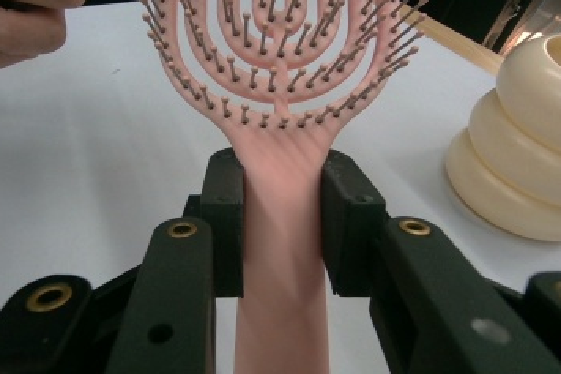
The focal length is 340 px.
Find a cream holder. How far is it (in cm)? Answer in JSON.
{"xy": [517, 157], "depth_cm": 19.7}
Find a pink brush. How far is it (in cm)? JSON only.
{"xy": [279, 139], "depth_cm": 9.7}
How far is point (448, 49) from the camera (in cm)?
40.5
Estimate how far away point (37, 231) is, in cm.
20.3
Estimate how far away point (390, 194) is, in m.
0.24
